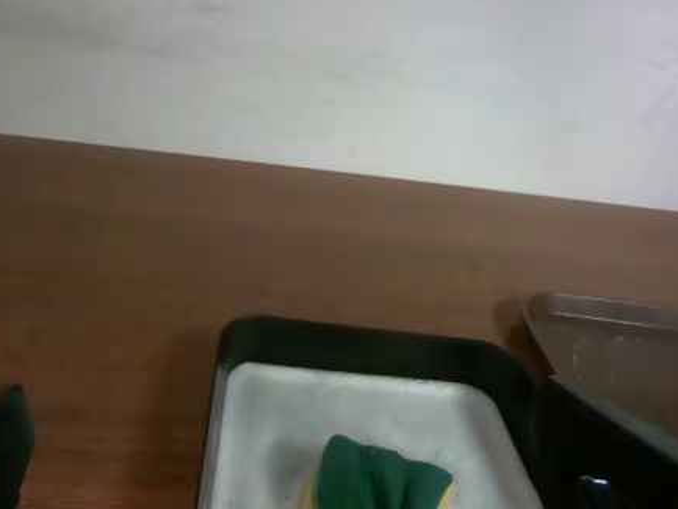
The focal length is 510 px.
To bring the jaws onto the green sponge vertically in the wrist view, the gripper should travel 138 mm down.
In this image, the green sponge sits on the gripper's right.
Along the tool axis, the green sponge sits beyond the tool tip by 92 mm.
